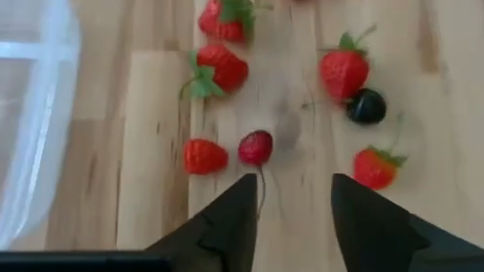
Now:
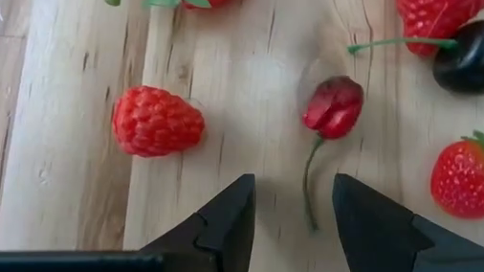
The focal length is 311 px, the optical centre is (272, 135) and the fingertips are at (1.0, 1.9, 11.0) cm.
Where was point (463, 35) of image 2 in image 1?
[355, 97]
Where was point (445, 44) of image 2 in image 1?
[348, 101]
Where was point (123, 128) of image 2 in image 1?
[186, 162]
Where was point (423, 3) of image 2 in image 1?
[332, 83]
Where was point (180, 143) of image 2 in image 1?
[216, 166]
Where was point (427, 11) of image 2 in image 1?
[335, 86]
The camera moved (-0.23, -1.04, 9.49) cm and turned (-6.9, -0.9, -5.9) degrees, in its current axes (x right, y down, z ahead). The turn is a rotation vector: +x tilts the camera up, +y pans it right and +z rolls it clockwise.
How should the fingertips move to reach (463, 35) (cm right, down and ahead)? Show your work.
Match in image 1: (355, 97)
Lens distortion: small
Without the rotation = (355, 97) rotated by (6.9, 0.9, 5.9) degrees = (368, 67)
Shift in x = 368 − 463 = -95 px
Pixels from centre = 368 − 272 = 96 px
Depth = (focal length × move right − pixels from centre × move ahead) ÷ shift = (311 × (-0.23) − 96 × 9.49) ÷ (-95) = (-71.53 − 911.04) ÷ (-95) = -982.57 ÷ (-95) = 10.3 cm
Right of the camera = (x − centre x) × depth ÷ focal length = (463 − 272) × 10.3 ÷ 311 = 6.3 cm
Down from the camera = (y − centre y) × depth ÷ focal length = (35 − 135) × 10.3 ÷ 311 = -3.3 cm
From the fingertips = (right, down, depth) − fingertips = (6.3, -3.3, 10.3) − (1.0, 1.9, 11.0) = (5.3, -5.2, -0.7) cm
If I closed now, would that point be between the fingertips? no
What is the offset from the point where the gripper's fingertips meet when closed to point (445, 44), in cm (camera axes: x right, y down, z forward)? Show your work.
Match in image 1: (348, 101)
Lens distortion: small
Without the rotation = (348, 101) rotated by (6.9, 0.9, 5.9) degrees = (360, 71)
Shift in x = 360 − 445 = -85 px
Pixels from centre = 360 − 272 = 88 px
Depth = (focal length × move right − pixels from centre × move ahead) ÷ shift = (311 × (-0.23) − 88 × 9.49) ÷ (-85) = (-71.53 − 835.12) ÷ (-85) = -906.65 ÷ (-85) = 10.7 cm
Right of the camera = (x − centre x) × depth ÷ focal length = (445 − 272) × 10.7 ÷ 311 = 6.0 cm
Down from the camera = (y − centre y) × depth ÷ focal length = (44 − 135) × 10.7 ÷ 311 = -3.1 cm
From the fingertips = (right, down, depth) − fingertips = (6.0, -3.1, 10.7) − (1.0, 1.9, 11.0) = (5.0, -5.0, -0.3) cm
If I closed now, would that point be between the fingertips? no
